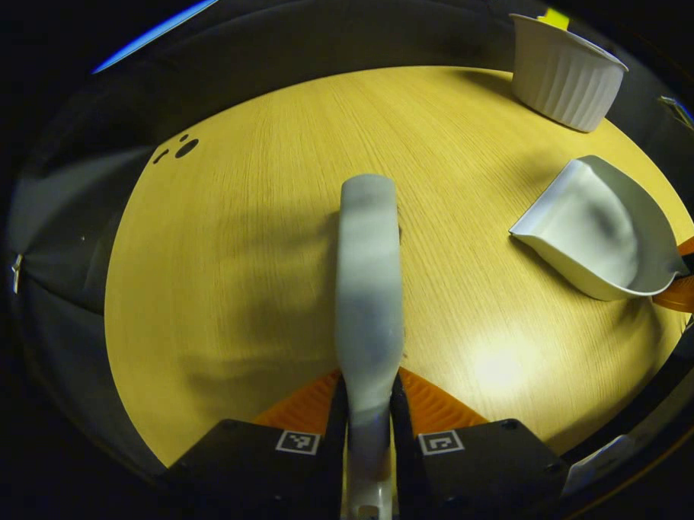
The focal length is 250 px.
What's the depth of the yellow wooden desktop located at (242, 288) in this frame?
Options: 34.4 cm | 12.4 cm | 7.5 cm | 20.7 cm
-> 20.7 cm
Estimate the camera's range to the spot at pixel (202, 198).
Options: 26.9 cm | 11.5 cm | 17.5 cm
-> 26.9 cm
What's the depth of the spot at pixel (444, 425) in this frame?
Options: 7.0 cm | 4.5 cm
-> 7.0 cm
